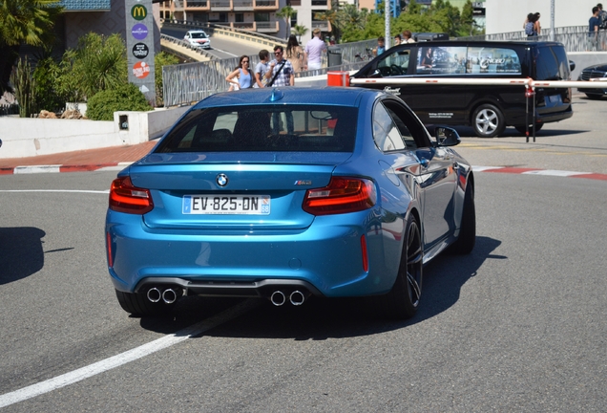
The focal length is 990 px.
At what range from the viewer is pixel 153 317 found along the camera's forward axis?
22.2 ft

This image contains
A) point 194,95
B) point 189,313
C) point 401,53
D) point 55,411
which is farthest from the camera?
point 194,95

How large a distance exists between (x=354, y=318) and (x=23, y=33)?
2118 cm

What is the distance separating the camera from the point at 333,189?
5.71 m

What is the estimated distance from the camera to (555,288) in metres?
7.44

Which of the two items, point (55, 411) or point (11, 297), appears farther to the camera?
point (11, 297)

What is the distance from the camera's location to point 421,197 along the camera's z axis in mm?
6934

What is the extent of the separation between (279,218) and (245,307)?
146 centimetres

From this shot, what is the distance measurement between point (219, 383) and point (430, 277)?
10.3 ft

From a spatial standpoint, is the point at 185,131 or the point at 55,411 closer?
the point at 55,411

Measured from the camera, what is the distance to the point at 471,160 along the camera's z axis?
17438mm

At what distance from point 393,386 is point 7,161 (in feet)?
62.0

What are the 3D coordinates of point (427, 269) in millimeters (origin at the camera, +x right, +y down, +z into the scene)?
(1044, 528, 8367)

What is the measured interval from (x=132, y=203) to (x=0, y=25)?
69.3ft

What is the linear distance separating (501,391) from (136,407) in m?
1.82

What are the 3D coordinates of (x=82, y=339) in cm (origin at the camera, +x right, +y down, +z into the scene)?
(-138, 83, 620)

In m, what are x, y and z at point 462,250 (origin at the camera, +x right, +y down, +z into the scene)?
(1.43, 0.40, 8.90)

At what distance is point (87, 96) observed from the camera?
24594 mm

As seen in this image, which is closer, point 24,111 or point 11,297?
point 11,297

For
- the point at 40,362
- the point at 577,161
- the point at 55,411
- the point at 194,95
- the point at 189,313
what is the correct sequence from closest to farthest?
the point at 55,411 < the point at 40,362 < the point at 189,313 < the point at 577,161 < the point at 194,95

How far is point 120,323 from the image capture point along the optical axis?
6.62 metres

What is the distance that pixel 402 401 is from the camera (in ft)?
15.9

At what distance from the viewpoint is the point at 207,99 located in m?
7.16
